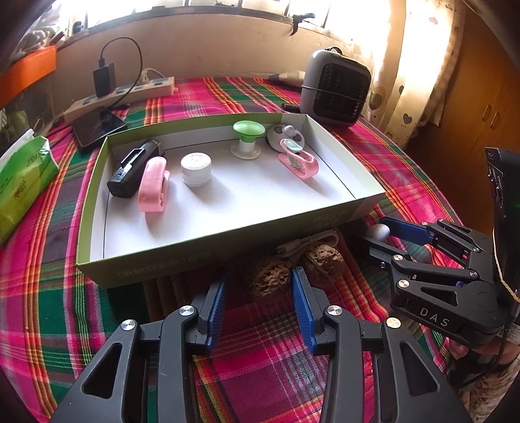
Question: How wide is the white cap near (195, 165), for grasping purposes? (in cm) Number only.
Answer: 2.5

Question: Distance, the shallow green-and-white box near (253, 203) to the white cap near (195, 165)? (in cm) Number only.
Answer: 5.9

